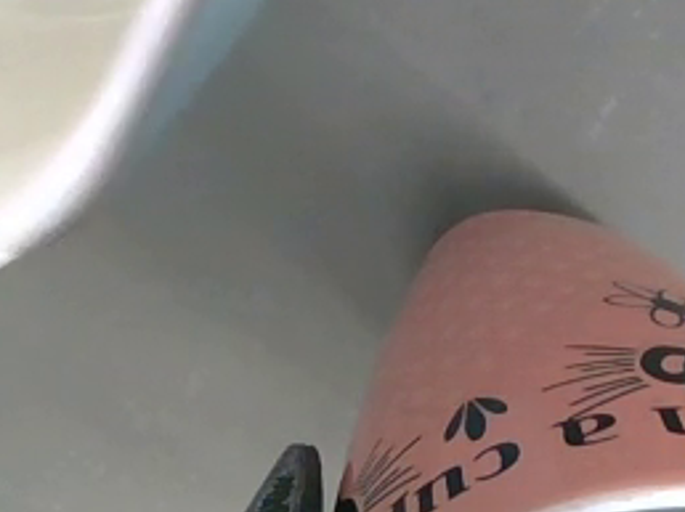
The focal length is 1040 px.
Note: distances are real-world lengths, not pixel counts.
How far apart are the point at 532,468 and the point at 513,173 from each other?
9.9 centimetres

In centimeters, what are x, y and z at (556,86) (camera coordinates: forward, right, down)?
(18.2, 3.7, -2.9)

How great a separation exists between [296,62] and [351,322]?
0.159ft

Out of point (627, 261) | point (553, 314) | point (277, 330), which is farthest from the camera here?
point (277, 330)

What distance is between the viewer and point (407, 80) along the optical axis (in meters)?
0.183

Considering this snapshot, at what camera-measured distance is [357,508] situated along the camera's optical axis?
11.1 centimetres

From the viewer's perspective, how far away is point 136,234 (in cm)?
19.3

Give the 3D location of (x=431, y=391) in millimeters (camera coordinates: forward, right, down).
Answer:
(117, 10, 15)

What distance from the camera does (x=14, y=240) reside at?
0.246 ft

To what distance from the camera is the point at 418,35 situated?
0.592 ft

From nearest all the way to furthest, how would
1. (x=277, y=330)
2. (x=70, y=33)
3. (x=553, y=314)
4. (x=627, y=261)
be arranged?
1. (x=553, y=314)
2. (x=627, y=261)
3. (x=70, y=33)
4. (x=277, y=330)

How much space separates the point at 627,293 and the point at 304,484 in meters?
0.046

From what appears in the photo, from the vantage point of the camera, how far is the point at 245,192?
0.190 m

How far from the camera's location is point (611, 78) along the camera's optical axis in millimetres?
181

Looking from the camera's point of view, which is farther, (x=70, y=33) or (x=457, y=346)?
(x=70, y=33)

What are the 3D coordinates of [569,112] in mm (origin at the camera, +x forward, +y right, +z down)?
(183, 40, -25)

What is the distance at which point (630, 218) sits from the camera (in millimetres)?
188

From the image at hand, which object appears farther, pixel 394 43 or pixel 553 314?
pixel 394 43

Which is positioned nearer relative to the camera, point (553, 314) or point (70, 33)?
point (553, 314)

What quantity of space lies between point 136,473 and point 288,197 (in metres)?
0.064

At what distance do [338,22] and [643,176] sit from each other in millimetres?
60

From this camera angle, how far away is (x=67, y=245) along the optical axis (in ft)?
0.636
